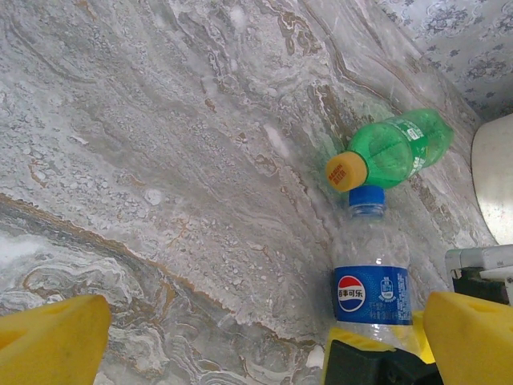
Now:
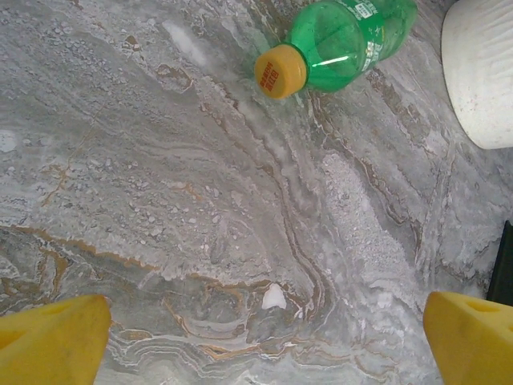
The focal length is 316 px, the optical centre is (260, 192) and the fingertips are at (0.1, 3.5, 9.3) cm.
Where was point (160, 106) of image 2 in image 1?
[254, 184]
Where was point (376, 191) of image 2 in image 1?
[409, 277]
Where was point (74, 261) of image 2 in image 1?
[179, 293]
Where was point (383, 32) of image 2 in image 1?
[427, 150]
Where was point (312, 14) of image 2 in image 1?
[373, 130]
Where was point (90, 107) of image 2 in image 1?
[209, 180]
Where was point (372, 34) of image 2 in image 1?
[419, 151]
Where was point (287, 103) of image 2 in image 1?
[343, 192]
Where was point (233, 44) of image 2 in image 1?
[309, 144]
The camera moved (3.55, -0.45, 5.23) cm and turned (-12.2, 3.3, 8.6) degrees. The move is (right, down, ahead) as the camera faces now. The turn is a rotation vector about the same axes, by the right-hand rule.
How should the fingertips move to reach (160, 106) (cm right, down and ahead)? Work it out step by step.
In image 1: (254, 184)
Lens distortion: small
Without the rotation = (254, 184) rotated by (12.2, -3.3, -8.6) degrees = (229, 118)
Shift in x = 229 - 160 = 69 px
Pixels from centre = 229 - 260 = -31 px
Depth = (focal length × move right - pixels from centre × move ahead) / shift = (316 × 3.55 - (-31) × 5.23) / 69 = (1121.8 - (-162.13)) / 69 = 1283.93 / 69 = 18.6 cm
Right of the camera = (x - centre x) × depth / focal length = (160 - 260) × 18.6 / 316 = -5.9 cm
Down from the camera = (y - centre y) × depth / focal length = (106 - 192) × 18.6 / 316 = -5.1 cm
From the fingertips = (right, down, depth) - fingertips = (-5.9, -5.1, 18.6) - (0.1, 3.5, 9.3) = (-6.0, -8.6, 9.3) cm
Is that point where the fingertips would close? no
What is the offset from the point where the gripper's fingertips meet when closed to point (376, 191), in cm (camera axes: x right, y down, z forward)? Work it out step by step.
In image 1: (409, 277)
Lens distortion: small, but there's too little parallax to triangulate reliably
Estimated depth ≈ 30.0 cm
Right of the camera = (x - centre x) × depth / focal length = (376 - 260) × 30.0 / 316 = 11.0 cm
Down from the camera = (y - centre y) × depth / focal length = (191 - 192) × 30.0 / 316 = -0.1 cm
From the fingertips = (right, down, depth) - fingertips = (11.0, -0.1, 30.0) - (0.1, 3.5, 9.3) = (10.9, -3.6, 20.7) cm
Is that point where the fingertips would close? no
